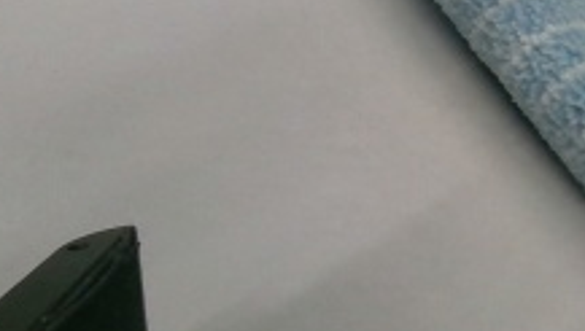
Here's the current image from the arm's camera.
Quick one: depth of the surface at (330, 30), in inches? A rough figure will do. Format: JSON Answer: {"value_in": 7}
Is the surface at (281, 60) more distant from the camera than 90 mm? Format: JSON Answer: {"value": true}
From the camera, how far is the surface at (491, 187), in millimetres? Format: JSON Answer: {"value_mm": 158}
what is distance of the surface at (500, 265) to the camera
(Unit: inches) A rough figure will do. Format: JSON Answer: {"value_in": 6}
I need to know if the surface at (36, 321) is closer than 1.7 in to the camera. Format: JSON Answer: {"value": false}
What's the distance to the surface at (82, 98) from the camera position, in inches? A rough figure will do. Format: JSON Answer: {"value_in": 6}
